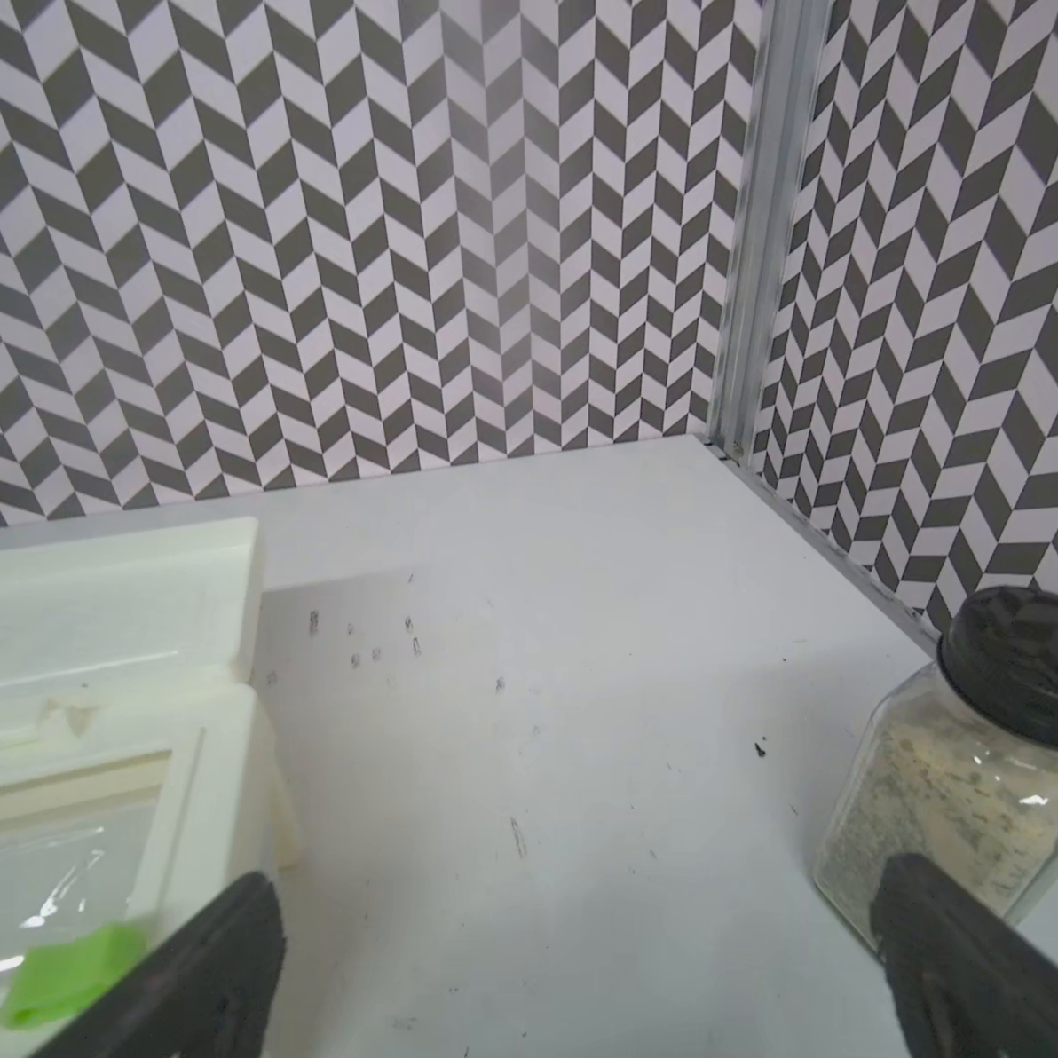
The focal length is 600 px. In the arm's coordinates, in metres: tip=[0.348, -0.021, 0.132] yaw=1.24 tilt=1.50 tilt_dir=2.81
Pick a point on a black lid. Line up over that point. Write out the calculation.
Black lid: at (1054, 670)
Spot straight below the gripper: below the picture
Gap right in the picture ≈ 0.129 m
Gap up in the picture ≈ 0.057 m
Picture right, in the arm's axes = (cos(yaw), sin(yaw)) = (cos(1.24), sin(1.24)) = (0.325, 0.946)
Picture up, in the arm's axes = (-sin(yaw), cos(yaw)) = (-0.946, 0.325)
Move = gap right × picture right + gap up × picture up = 0.129 × (0.325, 0.946) + 0.057 × (-0.946, 0.325) = (-0.012, 0.141) m
Target = tip + move = (0.348, -0.021) + (-0.012, 0.141) = (0.336, 0.120) m
Length of the move = √((-0.012)² + 0.141²) = 0.142 m
Lined up before moving (within 0.02 m)? 0.142 ≥ 0.02, so no
